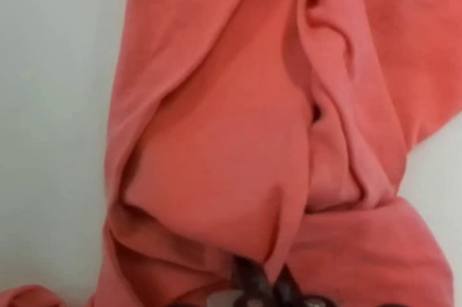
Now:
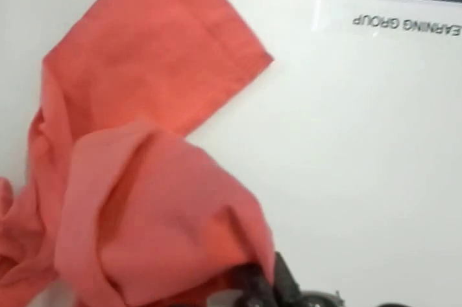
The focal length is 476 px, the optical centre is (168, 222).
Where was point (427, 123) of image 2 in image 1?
out of view
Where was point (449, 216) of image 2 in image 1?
out of view
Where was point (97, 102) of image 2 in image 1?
out of view
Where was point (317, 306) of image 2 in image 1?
on the gripper
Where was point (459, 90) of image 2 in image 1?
out of view
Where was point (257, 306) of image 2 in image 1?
on the gripper
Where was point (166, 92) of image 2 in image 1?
out of view
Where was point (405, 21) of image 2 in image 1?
out of view
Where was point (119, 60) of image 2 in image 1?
out of view
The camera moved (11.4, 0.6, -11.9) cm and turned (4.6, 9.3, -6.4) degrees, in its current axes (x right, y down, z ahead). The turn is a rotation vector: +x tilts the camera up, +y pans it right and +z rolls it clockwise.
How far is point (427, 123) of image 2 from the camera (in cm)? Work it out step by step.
Match in image 1: out of view, so can't triangulate
Depth ≈ 31.6 cm
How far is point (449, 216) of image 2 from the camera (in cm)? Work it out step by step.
Match in image 1: out of view, so can't triangulate
Depth ≈ 32.1 cm
